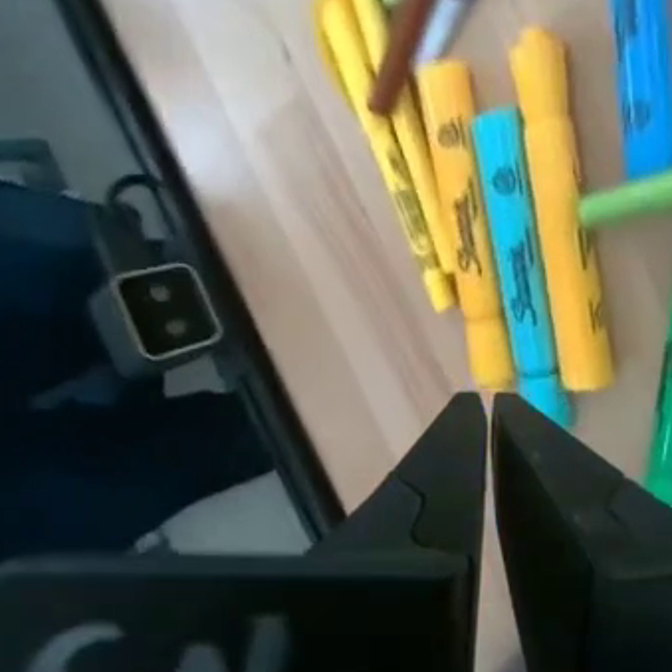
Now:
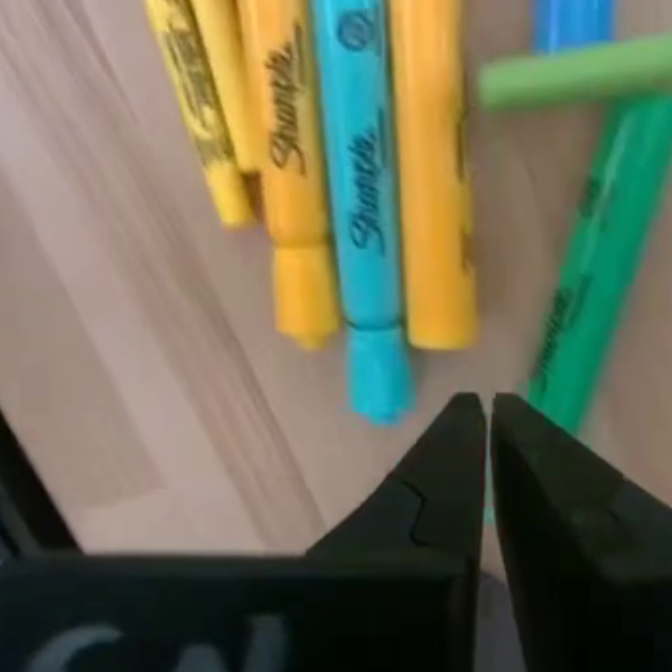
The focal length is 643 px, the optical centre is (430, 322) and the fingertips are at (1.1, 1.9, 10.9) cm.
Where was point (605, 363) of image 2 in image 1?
out of view
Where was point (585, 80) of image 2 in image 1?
[652, 197]
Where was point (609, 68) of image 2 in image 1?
[669, 187]
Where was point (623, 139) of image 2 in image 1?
out of view
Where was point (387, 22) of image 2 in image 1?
[527, 174]
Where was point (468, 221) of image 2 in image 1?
[594, 298]
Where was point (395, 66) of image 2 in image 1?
[534, 201]
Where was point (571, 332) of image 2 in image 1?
out of view
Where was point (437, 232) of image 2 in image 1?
[572, 307]
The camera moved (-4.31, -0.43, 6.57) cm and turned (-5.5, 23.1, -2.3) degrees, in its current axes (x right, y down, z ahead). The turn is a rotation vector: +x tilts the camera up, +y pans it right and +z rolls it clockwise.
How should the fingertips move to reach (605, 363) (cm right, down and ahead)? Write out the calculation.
Match in image 1: out of view, so can't triangulate
Depth by eye: about 17.7 cm
Right of the camera = (x - centre x) * depth / focal length = (605 - 430) * 17.7 / 643 = 4.8 cm
Down from the camera = (y - centre y) * depth / focal length = (363 - 322) * 17.7 / 643 = 1.1 cm
From the fingertips = (right, down, depth) - fingertips = (4.8, 1.1, 17.7) - (1.1, 1.9, 10.9) = (3.7, -0.8, 6.8) cm
Would the fingertips close on that exact spot? no
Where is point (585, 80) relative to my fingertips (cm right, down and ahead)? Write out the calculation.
Match in image 1: (652, 197)
Lens distortion: small
With the camera's turn undone = (652, 197) rotated by (5.5, -23.1, 2.3) degrees = (392, 143)
Parallax in x = 392 - 585 = -193 px
Pixels from centre = 392 - 430 = -38 px
Depth = (focal length * move right - pixels from centre * move ahead) / parallax = (643 * (-4.31) - (-38) * 6.57) / (-193) = (-2771.33 - (-249.66)) / (-193) = -2521.67 / (-193) = 13.1 cm
Right of the camera = (x - centre x) * depth / focal length = (585 - 430) * 13.1 / 643 = 3.2 cm
Down from the camera = (y - centre y) * depth / focal length = (80 - 322) * 13.1 / 643 = -4.9 cm
From the fingertips = (right, down, depth) - fingertips = (3.2, -4.9, 13.1) - (1.1, 1.9, 10.9) = (2.1, -6.8, 2.2) cm
Would the fingertips close on that exact spot? no
